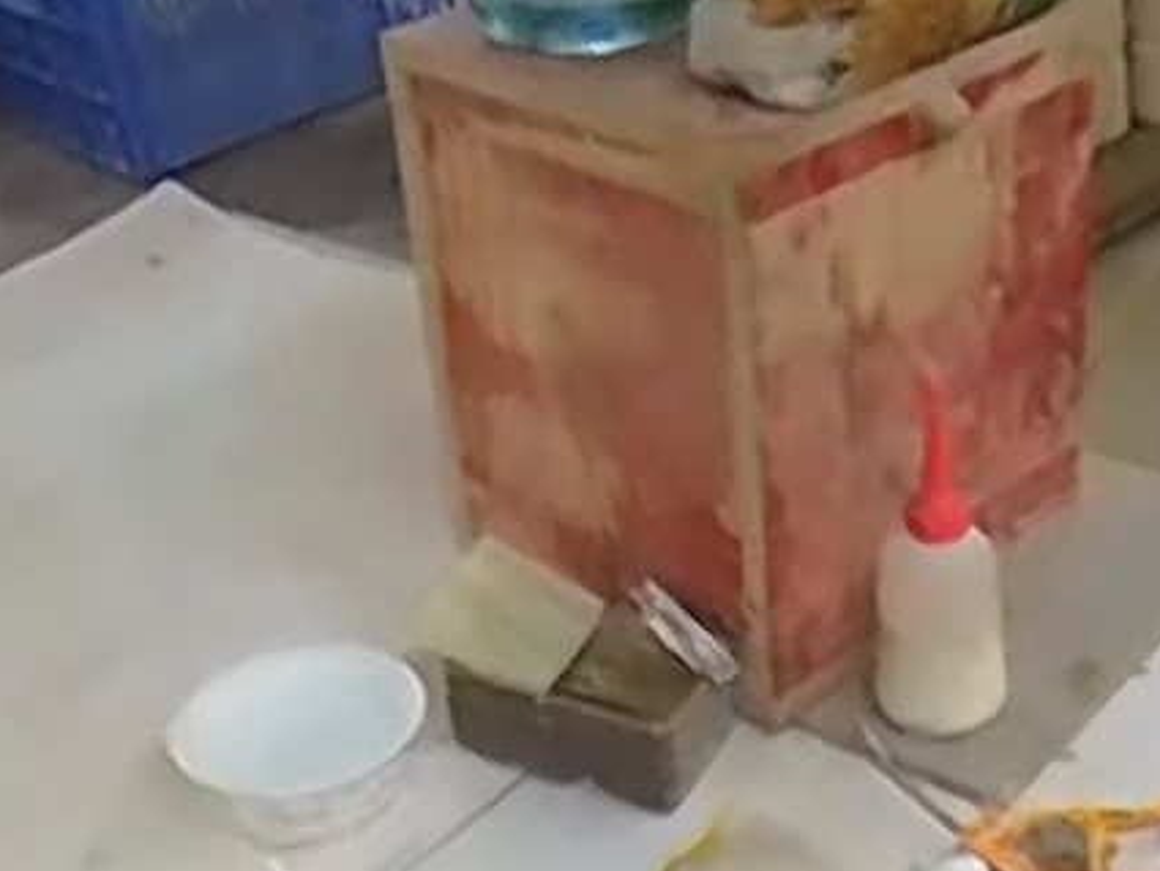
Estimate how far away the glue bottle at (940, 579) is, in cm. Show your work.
Opposite edges: (937, 378), (935, 736)
Actual size ≈ 16.8 cm
Apparent size = √((937 - 935)² + (736 - 378)²) = 358 px
Focal length ≈ 1940 px
Depth = focal length · actual size / apparent size = 1940 · 16.8 / 358 = 91.0 cm
